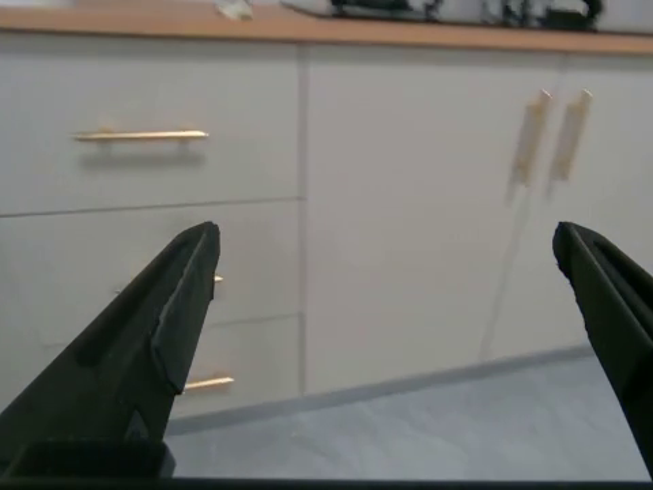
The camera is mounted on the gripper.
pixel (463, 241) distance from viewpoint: 0.847 m
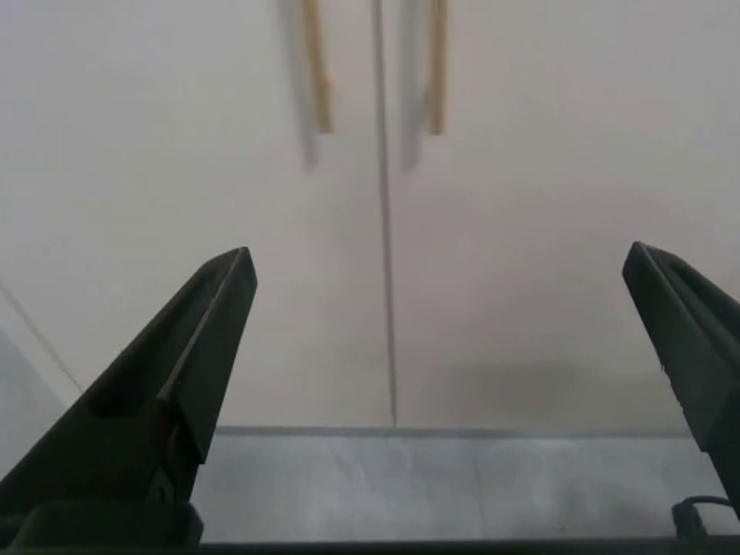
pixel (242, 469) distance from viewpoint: 0.809 m
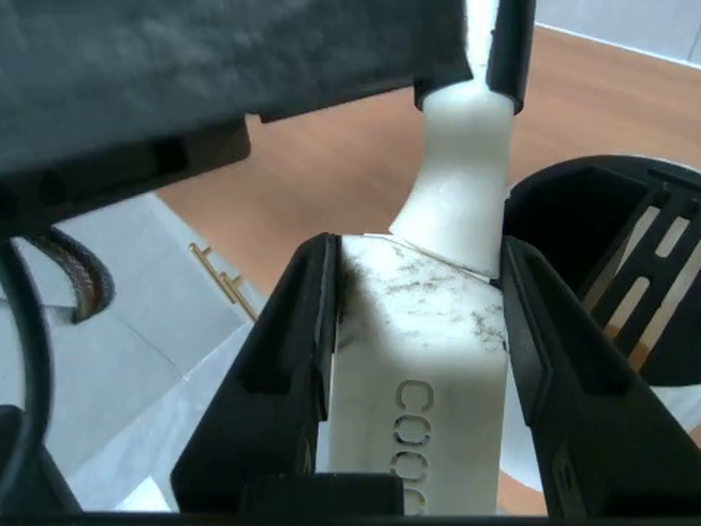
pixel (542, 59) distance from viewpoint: 0.709 m
